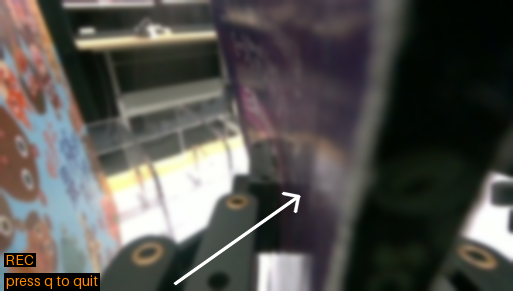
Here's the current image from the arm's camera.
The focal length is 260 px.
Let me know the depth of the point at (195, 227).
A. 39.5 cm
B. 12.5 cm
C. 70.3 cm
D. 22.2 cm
A
